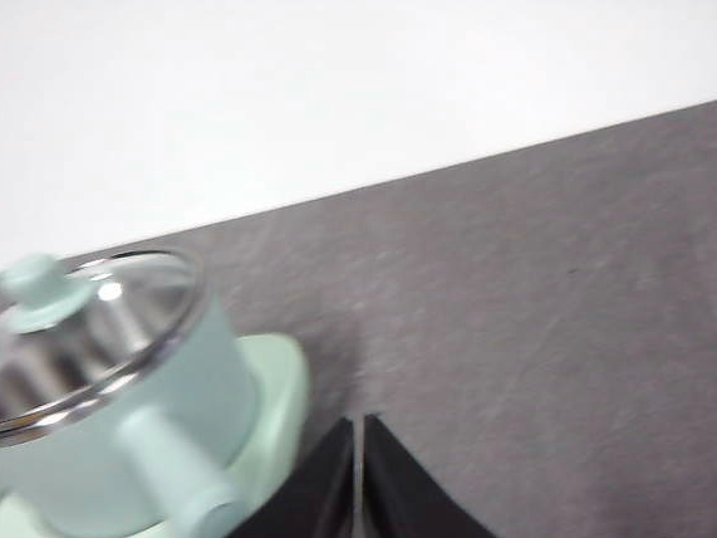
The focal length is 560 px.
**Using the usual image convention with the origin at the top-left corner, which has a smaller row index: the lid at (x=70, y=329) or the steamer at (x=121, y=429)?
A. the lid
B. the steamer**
A

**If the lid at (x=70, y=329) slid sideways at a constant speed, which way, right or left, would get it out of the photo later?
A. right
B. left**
A

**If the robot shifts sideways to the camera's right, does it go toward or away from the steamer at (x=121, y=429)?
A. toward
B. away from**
B

